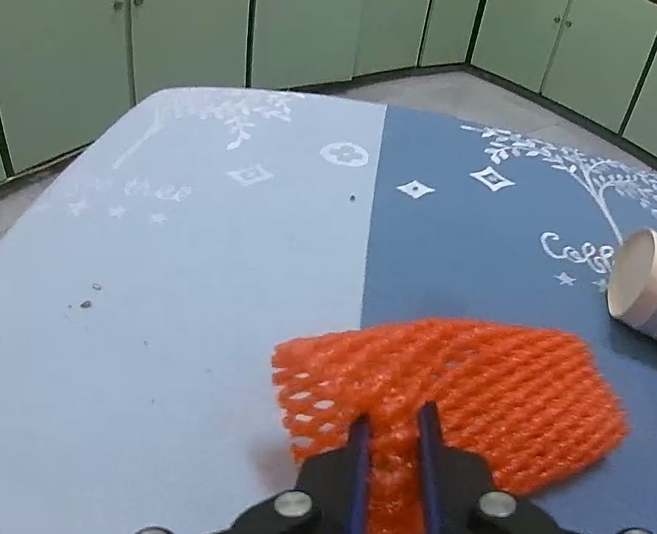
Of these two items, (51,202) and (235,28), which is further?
(235,28)

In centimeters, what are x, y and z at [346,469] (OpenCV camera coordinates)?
(0.3, 4.1, 8.7)

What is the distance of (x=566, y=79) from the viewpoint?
1.943 m

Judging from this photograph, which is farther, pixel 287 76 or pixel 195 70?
pixel 287 76

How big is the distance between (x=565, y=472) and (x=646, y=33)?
223.1cm

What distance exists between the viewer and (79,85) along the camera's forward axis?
1.165 meters

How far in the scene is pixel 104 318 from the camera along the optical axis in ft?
0.631

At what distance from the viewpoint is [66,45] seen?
1056 mm

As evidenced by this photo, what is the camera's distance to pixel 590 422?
0.455ft

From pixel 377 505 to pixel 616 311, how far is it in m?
0.175

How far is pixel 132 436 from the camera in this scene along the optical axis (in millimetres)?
151

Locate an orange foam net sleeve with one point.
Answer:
[481, 385]

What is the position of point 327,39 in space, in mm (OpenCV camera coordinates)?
(-30, -903, 1674)

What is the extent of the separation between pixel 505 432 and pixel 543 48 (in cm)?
240.4

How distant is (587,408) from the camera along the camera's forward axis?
142 millimetres

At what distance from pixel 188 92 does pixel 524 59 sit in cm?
223.3

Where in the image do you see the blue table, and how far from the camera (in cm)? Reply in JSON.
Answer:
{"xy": [131, 340], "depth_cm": 18.4}

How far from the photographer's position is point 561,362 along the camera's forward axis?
0.498ft

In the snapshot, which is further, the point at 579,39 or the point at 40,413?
the point at 579,39
